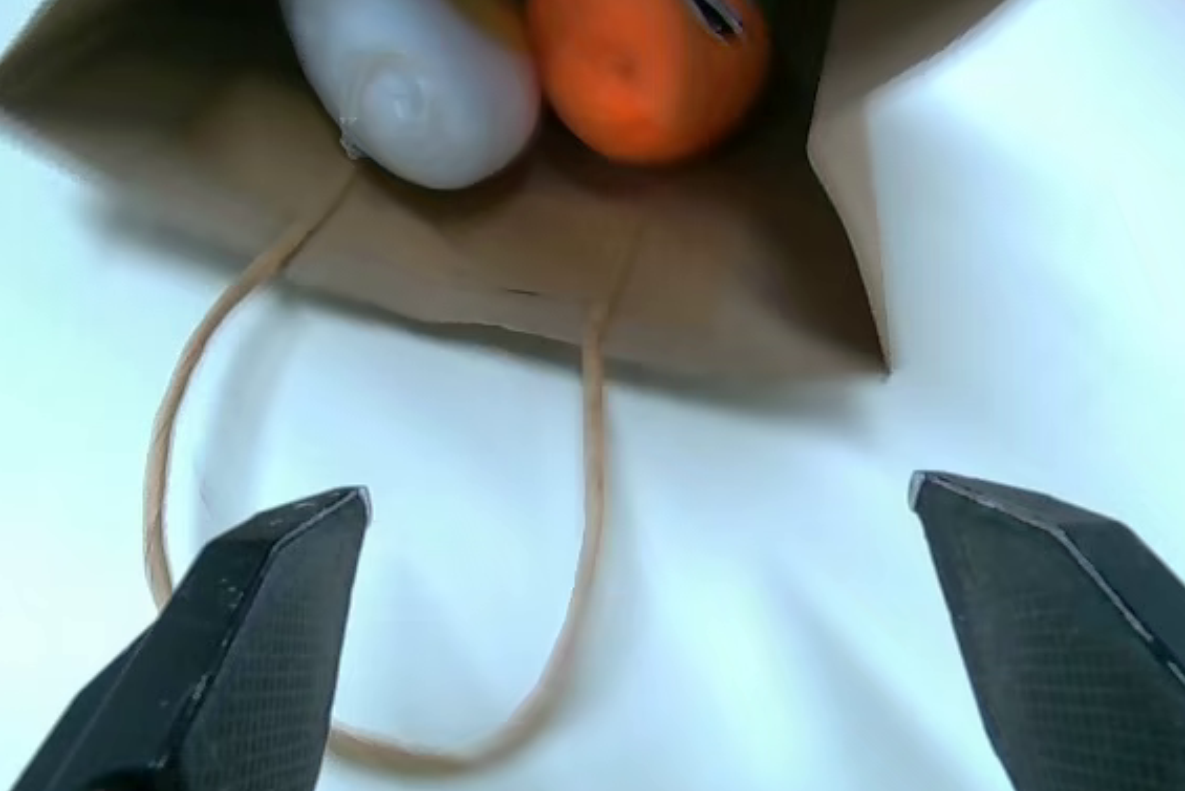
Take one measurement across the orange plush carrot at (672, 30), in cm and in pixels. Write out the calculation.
Physical size ≈ 5.5 cm
Endpoints: (539, 64), (759, 9)
Size in pixels = √((759 − 539)² + (64 − 9)²) = 227 px
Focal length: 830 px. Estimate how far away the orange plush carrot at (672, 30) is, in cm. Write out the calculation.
Distance = focal length × physical size / size in pixels = 830 × 5.5 / 227 = 20.1 cm
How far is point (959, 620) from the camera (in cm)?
9.4
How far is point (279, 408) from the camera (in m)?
0.182
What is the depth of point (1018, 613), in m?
0.080
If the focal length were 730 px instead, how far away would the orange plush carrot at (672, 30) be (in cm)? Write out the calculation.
Distance = focal length × physical size / size in pixels = 730 × 5.5 / 227 = 17.7 cm
